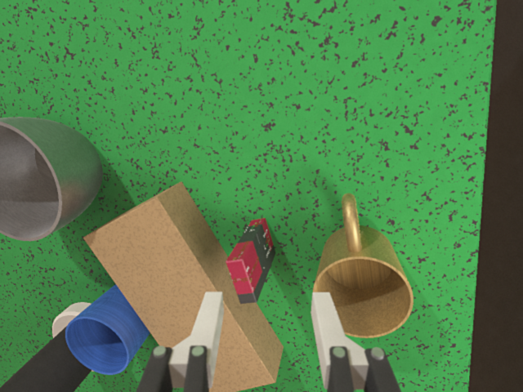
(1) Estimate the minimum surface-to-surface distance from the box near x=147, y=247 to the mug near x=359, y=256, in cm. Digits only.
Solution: 8
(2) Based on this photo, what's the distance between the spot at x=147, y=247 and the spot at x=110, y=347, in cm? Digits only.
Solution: 15
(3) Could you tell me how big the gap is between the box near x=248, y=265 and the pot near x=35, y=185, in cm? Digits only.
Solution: 14
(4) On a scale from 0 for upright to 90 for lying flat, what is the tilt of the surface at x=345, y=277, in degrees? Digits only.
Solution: 90
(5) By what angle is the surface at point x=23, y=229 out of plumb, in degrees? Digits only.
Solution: 1
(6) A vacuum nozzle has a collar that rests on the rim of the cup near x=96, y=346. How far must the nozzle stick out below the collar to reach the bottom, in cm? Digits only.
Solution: 6
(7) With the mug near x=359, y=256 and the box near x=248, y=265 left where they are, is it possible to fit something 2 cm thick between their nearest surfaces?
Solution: yes
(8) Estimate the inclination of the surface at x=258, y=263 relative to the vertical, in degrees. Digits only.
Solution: 0
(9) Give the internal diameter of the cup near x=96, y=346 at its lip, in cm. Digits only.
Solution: 7
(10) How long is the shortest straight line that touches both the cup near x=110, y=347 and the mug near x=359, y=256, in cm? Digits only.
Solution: 19
